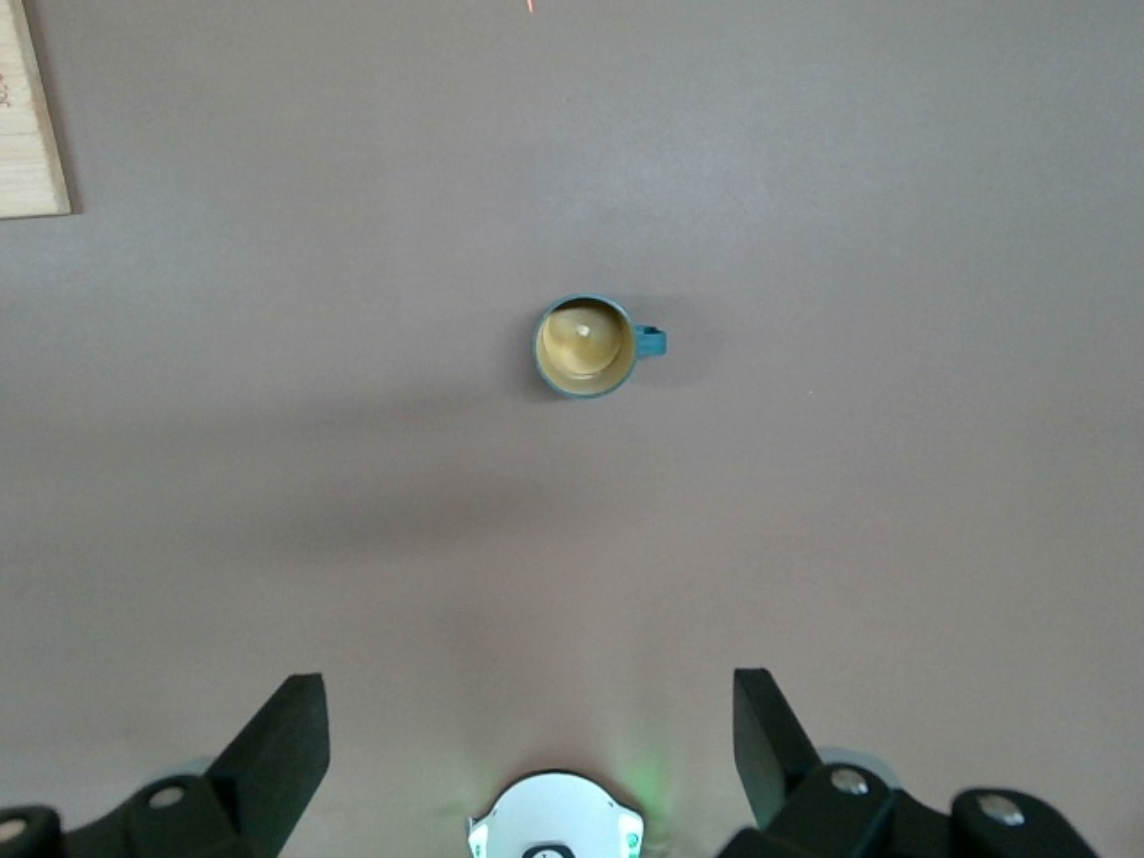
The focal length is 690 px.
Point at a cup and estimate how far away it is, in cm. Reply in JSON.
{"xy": [590, 344], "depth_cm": 62.4}
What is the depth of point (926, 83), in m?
0.580
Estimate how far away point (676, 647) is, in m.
0.705
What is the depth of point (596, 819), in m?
0.708
